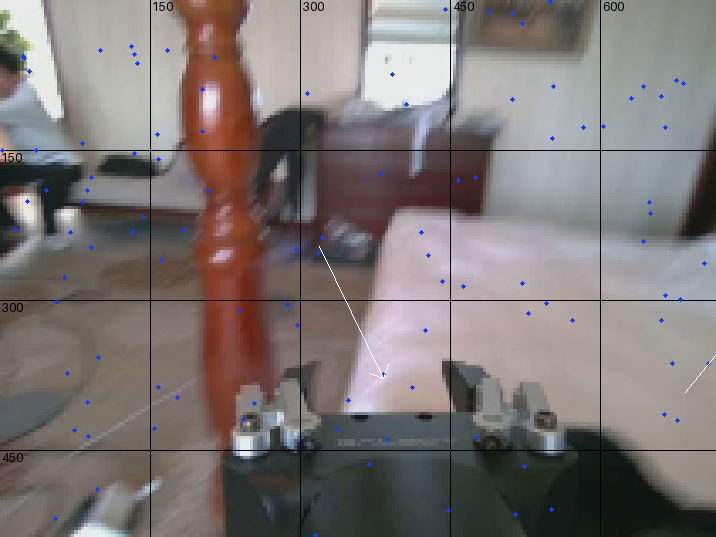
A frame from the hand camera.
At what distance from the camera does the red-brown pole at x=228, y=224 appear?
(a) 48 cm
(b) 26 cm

(a)

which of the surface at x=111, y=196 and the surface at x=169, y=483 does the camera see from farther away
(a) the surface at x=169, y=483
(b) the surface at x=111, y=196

(b)

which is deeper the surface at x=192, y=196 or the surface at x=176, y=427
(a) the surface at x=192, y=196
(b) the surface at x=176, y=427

(a)

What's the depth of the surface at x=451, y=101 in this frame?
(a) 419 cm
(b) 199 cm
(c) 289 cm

(c)

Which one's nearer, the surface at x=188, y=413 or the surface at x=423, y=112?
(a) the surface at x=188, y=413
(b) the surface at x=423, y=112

(a)

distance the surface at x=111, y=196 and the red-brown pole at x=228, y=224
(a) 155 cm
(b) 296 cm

(b)

